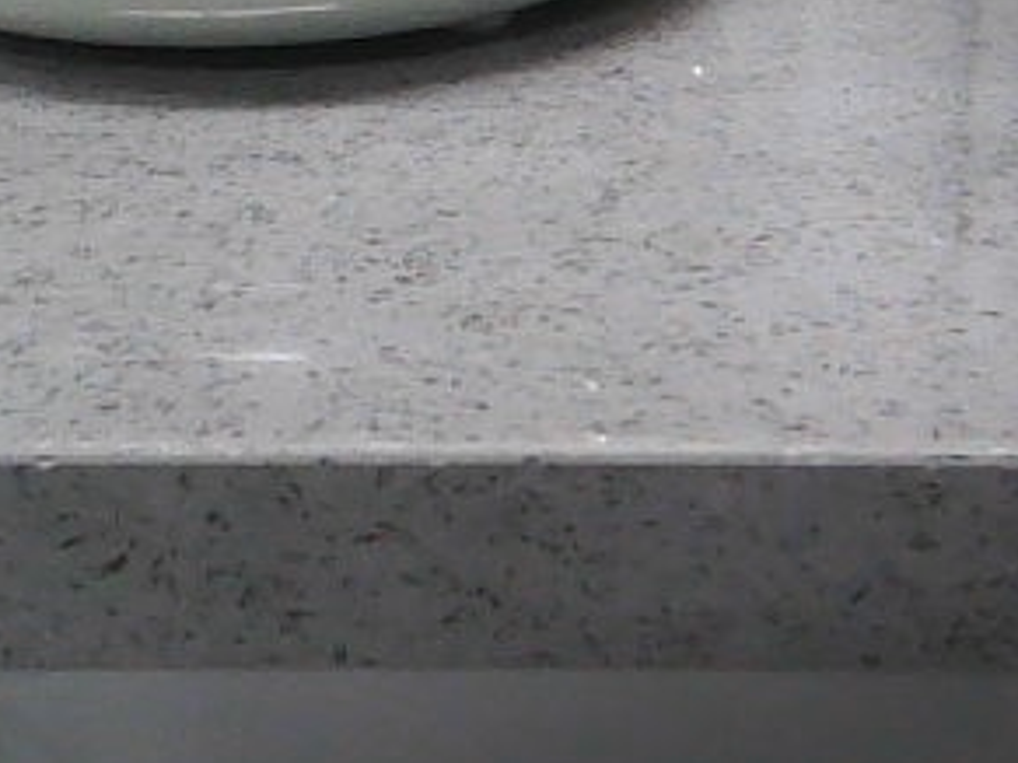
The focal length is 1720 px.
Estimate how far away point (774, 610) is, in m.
0.260
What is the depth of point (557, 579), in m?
0.258
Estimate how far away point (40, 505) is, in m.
0.253
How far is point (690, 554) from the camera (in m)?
0.256
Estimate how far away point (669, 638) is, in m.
0.262
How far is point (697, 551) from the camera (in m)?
0.256
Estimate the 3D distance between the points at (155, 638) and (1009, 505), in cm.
13.0
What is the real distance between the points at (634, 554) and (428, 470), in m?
0.033
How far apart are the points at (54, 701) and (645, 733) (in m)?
0.100
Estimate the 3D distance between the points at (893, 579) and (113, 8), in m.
0.202
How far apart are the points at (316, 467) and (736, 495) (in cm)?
6.1
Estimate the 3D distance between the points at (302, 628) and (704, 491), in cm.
6.6
